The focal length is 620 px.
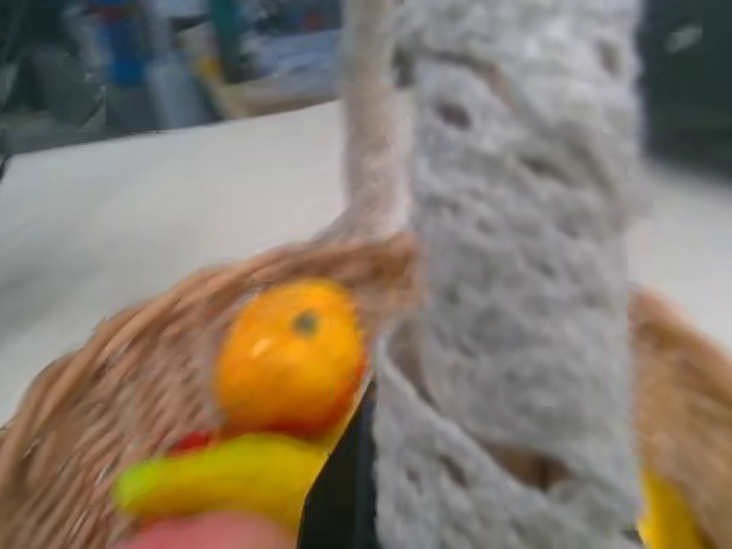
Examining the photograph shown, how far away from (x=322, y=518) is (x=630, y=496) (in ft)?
0.106

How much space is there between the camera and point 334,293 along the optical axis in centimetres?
21.9

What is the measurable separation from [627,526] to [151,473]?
139mm

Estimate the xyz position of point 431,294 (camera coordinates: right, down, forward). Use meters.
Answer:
(0.006, 0.002, 0.058)

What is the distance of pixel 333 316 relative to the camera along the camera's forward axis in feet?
0.687

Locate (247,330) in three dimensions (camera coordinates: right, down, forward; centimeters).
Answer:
(-3.8, 1.8, 20.0)

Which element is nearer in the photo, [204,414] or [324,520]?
[324,520]

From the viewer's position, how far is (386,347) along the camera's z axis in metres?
0.069

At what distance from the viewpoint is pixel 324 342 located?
20.1 cm

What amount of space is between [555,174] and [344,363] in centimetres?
15.6

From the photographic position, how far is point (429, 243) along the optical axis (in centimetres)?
5.8

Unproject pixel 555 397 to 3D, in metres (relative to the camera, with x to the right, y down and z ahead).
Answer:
(0.016, 0.011, 0.051)

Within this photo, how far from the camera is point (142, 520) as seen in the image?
15.9 centimetres

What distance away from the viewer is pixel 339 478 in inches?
2.73

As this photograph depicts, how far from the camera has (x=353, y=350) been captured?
0.208 m

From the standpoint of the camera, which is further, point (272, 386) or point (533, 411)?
point (272, 386)

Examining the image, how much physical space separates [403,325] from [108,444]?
15.9cm

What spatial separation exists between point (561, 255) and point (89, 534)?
175 mm

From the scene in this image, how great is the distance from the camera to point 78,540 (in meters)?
0.173

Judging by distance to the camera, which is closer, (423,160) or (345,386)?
(423,160)

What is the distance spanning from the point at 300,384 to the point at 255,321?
26mm
